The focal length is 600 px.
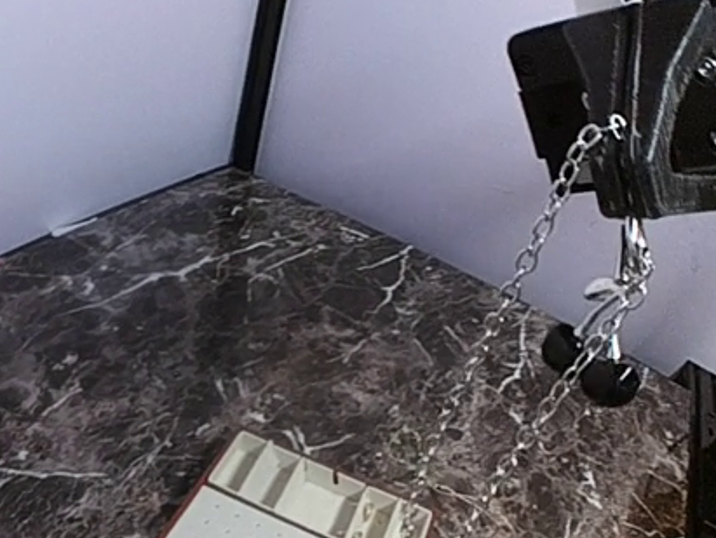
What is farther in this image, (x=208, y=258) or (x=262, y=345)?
(x=208, y=258)

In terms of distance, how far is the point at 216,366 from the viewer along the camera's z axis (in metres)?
0.494

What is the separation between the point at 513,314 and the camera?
2.301 ft

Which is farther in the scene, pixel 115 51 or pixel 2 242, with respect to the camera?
pixel 115 51

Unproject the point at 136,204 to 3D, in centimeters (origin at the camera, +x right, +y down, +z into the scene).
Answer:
(-27.2, -8.3, 70.4)

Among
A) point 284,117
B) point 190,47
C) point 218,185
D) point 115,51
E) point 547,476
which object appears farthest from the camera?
point 284,117

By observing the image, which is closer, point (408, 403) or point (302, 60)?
point (408, 403)

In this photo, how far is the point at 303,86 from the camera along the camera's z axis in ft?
2.833

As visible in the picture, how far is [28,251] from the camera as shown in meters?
0.563

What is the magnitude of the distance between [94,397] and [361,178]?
21.56 inches

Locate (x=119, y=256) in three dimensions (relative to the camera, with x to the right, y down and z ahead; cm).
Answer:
(-25.0, -1.6, 59.4)

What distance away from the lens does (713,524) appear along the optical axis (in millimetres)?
460

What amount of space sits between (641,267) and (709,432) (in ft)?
1.987

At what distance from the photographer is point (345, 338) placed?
22.70 inches

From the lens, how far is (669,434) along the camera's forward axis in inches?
22.77

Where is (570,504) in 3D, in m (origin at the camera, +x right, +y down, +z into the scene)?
(0.185, 0.192, 0.458)

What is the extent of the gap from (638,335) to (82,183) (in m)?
0.737

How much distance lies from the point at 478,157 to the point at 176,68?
1.340 feet

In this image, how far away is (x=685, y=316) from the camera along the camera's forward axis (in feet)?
2.345

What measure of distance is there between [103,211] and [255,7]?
37.0cm

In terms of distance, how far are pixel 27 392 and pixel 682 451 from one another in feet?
2.078

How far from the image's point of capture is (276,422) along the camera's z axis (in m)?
0.454

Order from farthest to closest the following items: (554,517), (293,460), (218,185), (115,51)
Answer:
(218,185)
(115,51)
(554,517)
(293,460)
